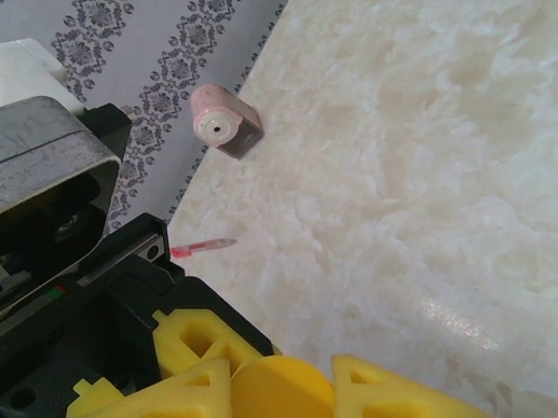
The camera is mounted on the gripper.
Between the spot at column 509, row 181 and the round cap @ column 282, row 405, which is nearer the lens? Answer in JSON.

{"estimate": "round cap @ column 282, row 405"}

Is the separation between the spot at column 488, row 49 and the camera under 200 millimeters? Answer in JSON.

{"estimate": false}

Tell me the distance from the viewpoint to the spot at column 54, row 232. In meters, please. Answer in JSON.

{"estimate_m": 0.101}

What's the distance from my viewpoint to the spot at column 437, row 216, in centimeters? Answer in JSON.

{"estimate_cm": 35.2}

